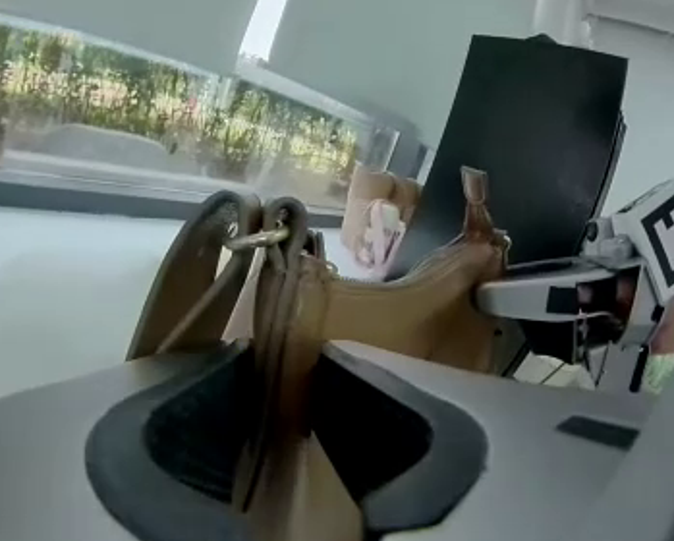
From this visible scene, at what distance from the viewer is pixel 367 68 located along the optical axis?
66.2 centimetres

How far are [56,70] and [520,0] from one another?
2.124 metres

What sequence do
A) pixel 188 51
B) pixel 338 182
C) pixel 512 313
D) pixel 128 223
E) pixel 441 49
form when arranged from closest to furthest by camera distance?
pixel 512 313 < pixel 188 51 < pixel 128 223 < pixel 441 49 < pixel 338 182

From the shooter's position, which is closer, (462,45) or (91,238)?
(91,238)

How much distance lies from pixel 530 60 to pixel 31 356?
94.7 cm

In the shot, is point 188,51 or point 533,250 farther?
point 533,250

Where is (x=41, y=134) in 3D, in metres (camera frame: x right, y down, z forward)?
(-0.724, -0.299, 0.437)

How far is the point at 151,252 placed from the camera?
48.8 cm

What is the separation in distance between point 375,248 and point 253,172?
0.500 meters

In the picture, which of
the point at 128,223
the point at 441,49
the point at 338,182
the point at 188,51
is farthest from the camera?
the point at 338,182

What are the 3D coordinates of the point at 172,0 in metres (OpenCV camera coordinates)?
(-0.270, -0.456, 0.309)

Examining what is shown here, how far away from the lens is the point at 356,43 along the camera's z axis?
59.2 cm

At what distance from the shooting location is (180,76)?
593 mm

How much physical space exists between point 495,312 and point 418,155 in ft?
3.490

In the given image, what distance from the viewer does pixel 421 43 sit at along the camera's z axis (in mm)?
750

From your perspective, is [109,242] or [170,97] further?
[170,97]

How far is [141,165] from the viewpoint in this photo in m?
0.669

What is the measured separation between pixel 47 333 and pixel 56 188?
1.115 ft

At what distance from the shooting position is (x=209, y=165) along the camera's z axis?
2.690 feet

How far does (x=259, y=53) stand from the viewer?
1.567 ft

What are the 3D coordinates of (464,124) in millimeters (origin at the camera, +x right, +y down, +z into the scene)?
(297, -308, 587)

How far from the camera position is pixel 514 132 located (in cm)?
53.0

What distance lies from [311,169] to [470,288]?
1.005 metres
